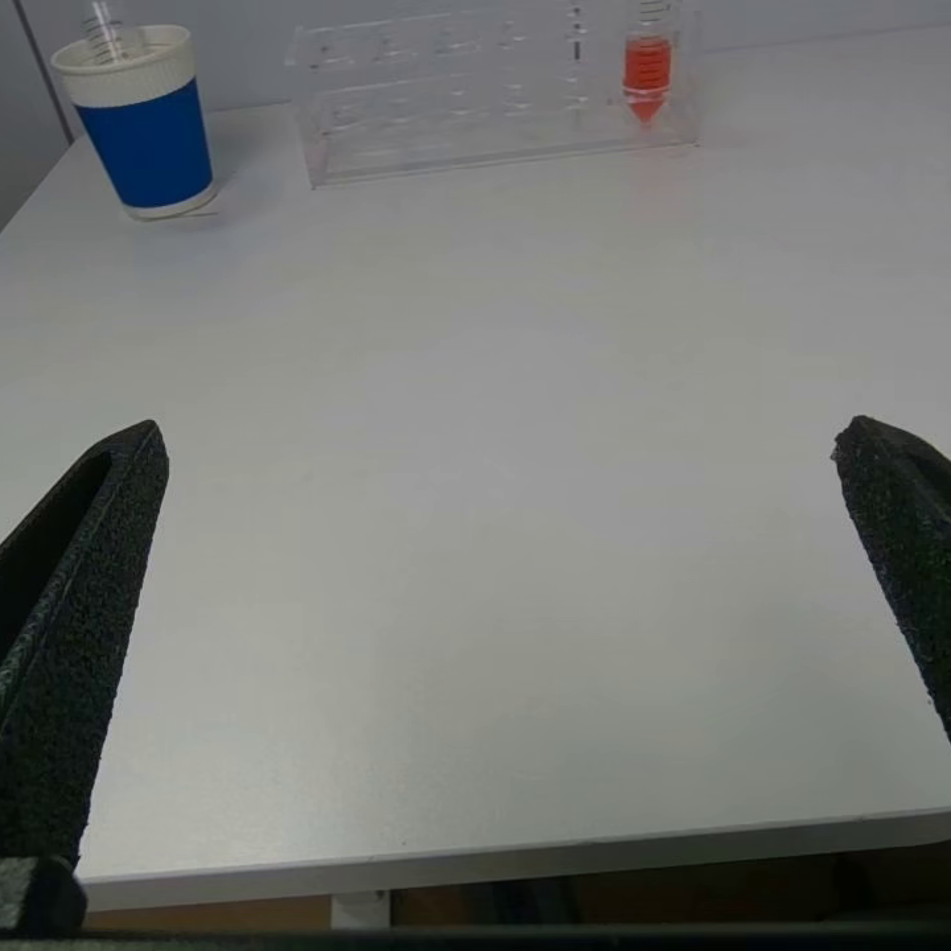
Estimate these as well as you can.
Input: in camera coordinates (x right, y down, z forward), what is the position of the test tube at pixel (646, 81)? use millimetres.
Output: [122, -230, 504]
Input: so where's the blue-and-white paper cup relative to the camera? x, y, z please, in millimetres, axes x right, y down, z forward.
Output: [-170, -208, 471]
